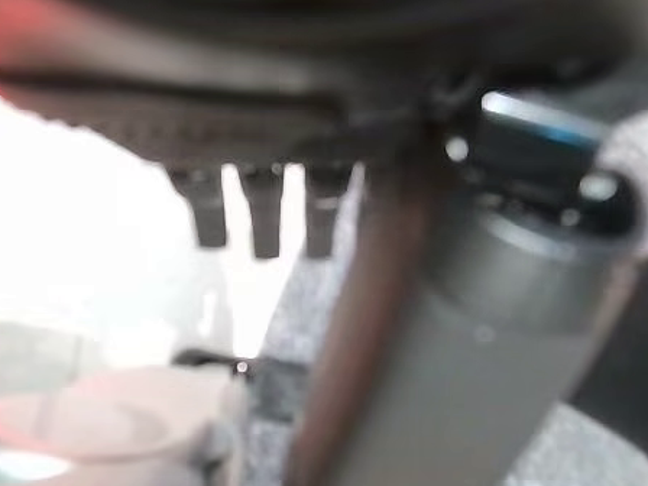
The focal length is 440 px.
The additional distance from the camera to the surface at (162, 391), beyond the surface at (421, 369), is 0.18 m.
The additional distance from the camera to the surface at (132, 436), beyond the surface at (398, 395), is 0.10 m.
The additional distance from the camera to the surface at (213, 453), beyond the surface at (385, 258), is 0.11 m.
